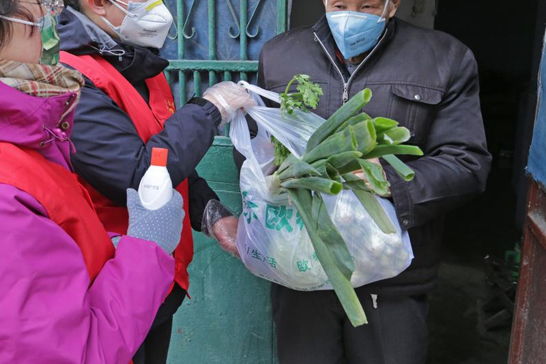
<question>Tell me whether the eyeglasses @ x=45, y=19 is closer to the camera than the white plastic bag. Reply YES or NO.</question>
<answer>YES</answer>
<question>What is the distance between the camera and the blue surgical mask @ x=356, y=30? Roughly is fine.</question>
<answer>1.4 metres</answer>
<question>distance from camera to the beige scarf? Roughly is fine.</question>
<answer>1.0 metres</answer>
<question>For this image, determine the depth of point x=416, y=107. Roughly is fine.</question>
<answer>1.4 metres</answer>
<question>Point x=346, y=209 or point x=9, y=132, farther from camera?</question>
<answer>point x=346, y=209</answer>
